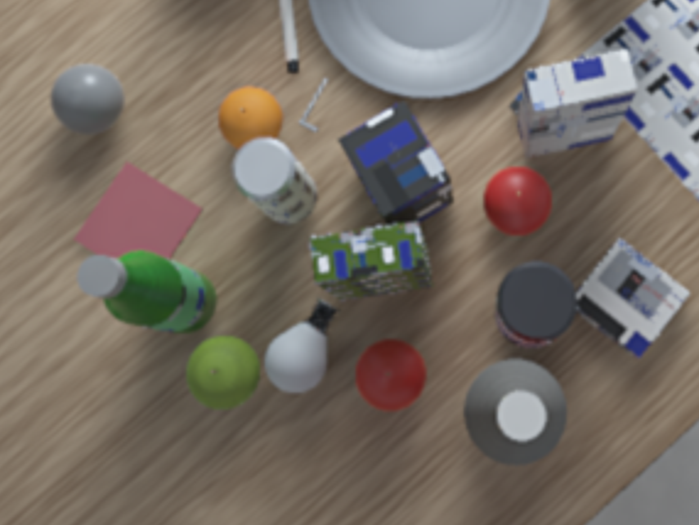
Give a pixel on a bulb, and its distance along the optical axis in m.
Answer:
[300,352], 0.940 m

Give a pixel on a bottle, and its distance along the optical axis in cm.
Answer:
[150,290], 84.5 cm

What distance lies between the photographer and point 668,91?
98.0 centimetres

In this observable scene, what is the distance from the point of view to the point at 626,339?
3.054 ft

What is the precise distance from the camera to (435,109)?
1.005 metres

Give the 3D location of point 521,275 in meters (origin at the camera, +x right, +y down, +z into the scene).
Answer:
(0.140, 0.011, 0.856)

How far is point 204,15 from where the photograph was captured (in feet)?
3.426

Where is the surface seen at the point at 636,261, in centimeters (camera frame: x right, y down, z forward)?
(25.9, 0.0, 93.8)

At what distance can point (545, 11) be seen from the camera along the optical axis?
0.988m

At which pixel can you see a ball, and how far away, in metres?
(87, 99), 0.980 metres

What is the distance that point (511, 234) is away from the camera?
3.123 ft

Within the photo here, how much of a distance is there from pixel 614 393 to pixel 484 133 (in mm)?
270

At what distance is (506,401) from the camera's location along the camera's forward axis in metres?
0.670

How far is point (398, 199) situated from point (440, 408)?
0.694 feet

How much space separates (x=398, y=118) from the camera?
0.884 metres
